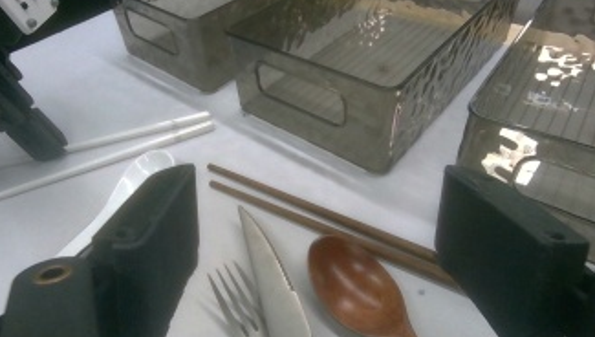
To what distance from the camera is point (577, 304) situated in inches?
2.68

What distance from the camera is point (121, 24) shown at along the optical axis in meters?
0.420

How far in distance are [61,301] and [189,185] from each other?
38 mm

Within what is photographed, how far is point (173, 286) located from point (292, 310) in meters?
0.142

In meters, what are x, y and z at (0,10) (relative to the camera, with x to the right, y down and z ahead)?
(-0.186, -0.099, 0.239)

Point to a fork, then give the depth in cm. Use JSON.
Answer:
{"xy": [237, 308], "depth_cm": 22.7}

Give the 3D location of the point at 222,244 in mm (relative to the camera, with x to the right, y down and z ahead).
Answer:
(-49, 50, 260)

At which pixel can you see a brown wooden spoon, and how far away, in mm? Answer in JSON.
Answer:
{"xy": [361, 295], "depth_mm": 211}

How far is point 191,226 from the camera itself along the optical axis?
9.1 cm

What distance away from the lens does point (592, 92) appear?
0.353 metres

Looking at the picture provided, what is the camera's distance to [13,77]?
299 mm

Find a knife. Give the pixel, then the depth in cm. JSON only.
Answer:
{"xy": [275, 295], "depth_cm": 21.7}

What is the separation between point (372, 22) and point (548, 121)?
0.225 m

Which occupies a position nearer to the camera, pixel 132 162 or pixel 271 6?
pixel 132 162

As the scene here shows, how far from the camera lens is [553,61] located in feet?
1.271

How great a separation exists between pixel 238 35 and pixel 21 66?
1.018 ft

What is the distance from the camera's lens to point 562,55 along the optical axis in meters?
0.393

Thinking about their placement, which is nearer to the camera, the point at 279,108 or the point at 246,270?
the point at 246,270

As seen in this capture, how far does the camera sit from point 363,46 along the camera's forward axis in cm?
42.8

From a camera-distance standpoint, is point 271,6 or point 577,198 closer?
point 577,198
